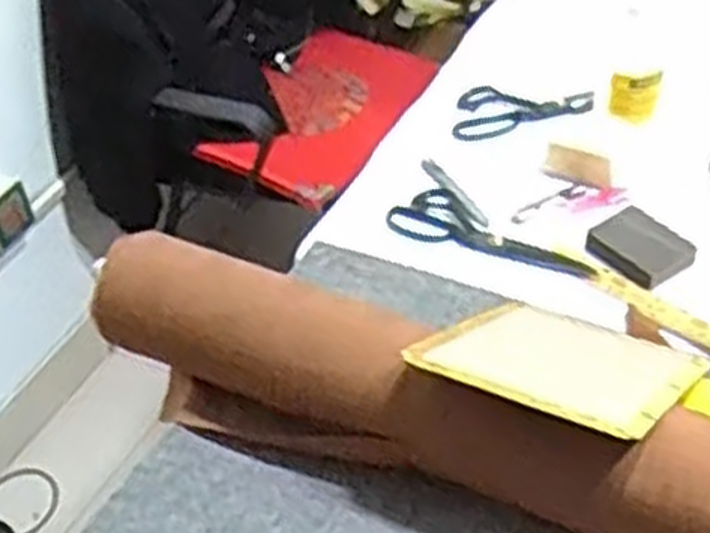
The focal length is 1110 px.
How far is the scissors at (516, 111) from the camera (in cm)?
137.5
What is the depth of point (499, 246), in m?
1.231
